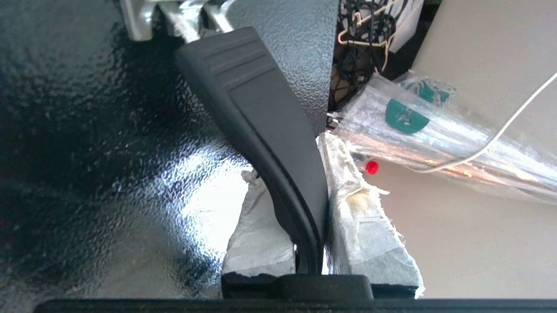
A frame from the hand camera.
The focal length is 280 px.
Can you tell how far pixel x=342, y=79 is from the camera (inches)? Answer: 29.9
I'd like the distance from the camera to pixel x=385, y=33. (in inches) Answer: 30.3
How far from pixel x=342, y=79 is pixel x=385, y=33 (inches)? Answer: 7.0
